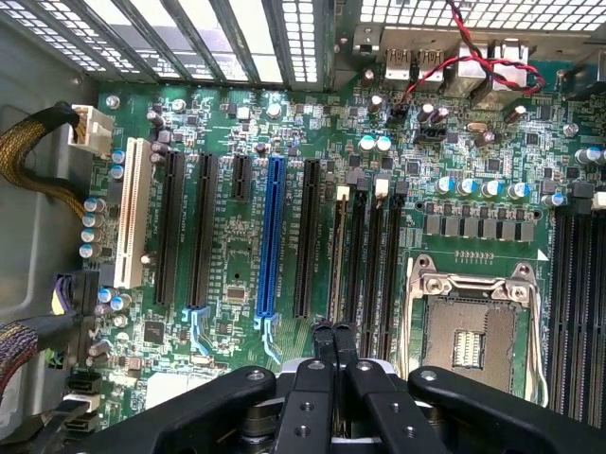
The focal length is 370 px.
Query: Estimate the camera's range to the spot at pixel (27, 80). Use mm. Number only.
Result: 185
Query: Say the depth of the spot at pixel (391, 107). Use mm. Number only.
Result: 207
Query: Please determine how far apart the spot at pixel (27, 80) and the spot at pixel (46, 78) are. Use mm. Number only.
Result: 14
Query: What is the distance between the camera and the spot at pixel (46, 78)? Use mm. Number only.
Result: 198
